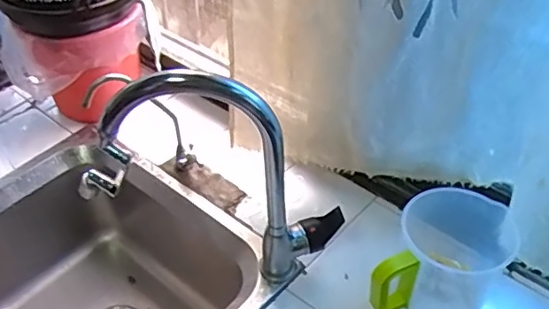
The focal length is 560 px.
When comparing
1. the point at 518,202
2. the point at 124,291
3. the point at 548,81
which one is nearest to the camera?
the point at 548,81

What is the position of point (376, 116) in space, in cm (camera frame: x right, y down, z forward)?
(13.3, -4.8, 75.1)

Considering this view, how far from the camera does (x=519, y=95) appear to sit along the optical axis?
2.118ft

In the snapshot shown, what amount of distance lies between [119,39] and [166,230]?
358 millimetres

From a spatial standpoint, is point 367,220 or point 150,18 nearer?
point 367,220

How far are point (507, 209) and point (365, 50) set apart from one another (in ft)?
0.859

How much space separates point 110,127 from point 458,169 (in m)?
0.469

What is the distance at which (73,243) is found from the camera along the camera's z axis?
1006 mm

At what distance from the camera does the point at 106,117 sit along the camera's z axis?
576mm

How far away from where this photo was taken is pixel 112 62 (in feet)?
3.001

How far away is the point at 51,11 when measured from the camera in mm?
819

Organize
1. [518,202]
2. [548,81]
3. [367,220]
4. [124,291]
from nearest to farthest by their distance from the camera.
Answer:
[548,81] → [518,202] → [367,220] → [124,291]

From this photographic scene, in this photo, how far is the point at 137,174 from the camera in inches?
37.31

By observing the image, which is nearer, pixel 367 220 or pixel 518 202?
pixel 518 202

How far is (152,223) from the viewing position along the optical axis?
1.031 m

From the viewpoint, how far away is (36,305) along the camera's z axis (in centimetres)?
94.9

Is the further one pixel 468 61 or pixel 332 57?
pixel 332 57

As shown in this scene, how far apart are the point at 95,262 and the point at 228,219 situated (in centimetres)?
32.5

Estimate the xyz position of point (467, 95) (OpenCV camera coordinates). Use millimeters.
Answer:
(225, -68, 682)

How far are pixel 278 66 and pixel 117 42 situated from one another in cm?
27.4

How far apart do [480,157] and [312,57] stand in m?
0.258

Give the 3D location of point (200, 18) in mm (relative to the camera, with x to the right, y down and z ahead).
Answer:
(-131, -235, 986)

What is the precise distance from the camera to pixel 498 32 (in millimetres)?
636
